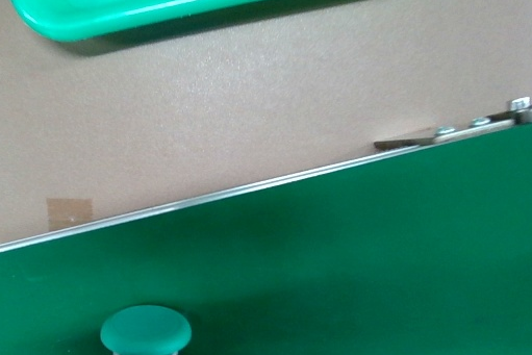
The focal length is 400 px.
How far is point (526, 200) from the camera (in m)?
0.170
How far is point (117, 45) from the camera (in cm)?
23.0
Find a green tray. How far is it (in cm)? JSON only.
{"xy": [64, 9], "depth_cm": 21.8}
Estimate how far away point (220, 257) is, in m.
0.182
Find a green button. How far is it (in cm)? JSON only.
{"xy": [144, 334], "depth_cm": 17.4}
